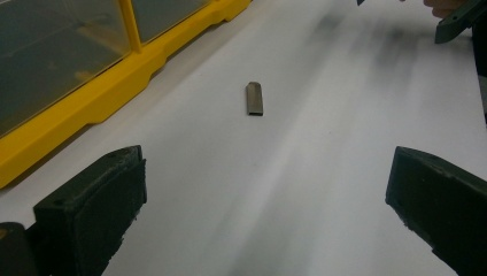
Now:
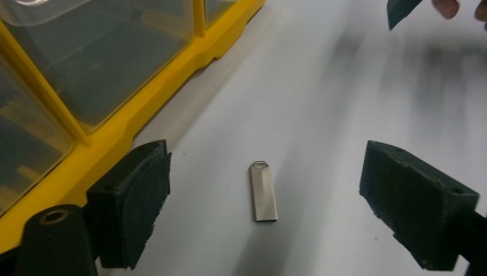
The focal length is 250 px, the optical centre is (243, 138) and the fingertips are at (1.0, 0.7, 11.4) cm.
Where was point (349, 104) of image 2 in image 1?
[324, 60]
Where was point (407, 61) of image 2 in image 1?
[374, 37]
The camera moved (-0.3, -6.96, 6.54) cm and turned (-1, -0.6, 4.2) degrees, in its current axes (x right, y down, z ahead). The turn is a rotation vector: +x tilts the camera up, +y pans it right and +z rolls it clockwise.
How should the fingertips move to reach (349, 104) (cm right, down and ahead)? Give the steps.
Match in image 1: (324, 60)
Lens distortion: small
With the camera's turn undone = (324, 60) rotated by (1, 0.6, -4.2) degrees = (321, 49)
Shift in y = 49 - 104 = -55 px
Pixels from centre = 49 - 138 = -89 px
Depth = (focal length * move down - pixels from centre * move ahead) / shift = (250 * (-6.96) - (-89) * 6.54) / (-55) = (-1740 - (-582.06)) / (-55) = -1157.94 / (-55) = 21.1 cm
Right of the camera = (x - centre x) * depth / focal length = (349 - 243) * 21.1 / 250 = 8.9 cm
Down from the camera = (y - centre y) * depth / focal length = (104 - 138) * 21.1 / 250 = -2.9 cm
From the fingertips = (right, down, depth) - fingertips = (8.9, -2.9, 21.1) - (1.0, 0.7, 11.4) = (7.9, -3.6, 9.7) cm
Between the fingers? no
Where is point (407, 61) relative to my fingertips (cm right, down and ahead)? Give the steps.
Match in image 1: (374, 37)
Lens distortion: small
With the camera's turn undone = (374, 37) rotated by (1, 0.6, -4.2) degrees = (370, 22)
Shift in y = 22 - 61 = -39 px
Pixels from centre = 22 - 138 = -116 px
Depth = (focal length * move down - pixels from centre * move ahead) / shift = (250 * (-6.96) - (-116) * 6.54) / (-39) = (-1740 - (-758.64)) / (-39) = -981.36 / (-39) = 25.2 cm
Right of the camera ~ 16.7 cm
Down from the camera ~ -7.8 cm
From the fingertips = (right, down, depth) - fingertips = (16.7, -7.8, 25.2) - (1.0, 0.7, 11.4) = (15.7, -8.5, 13.8) cm
Between the fingers? no
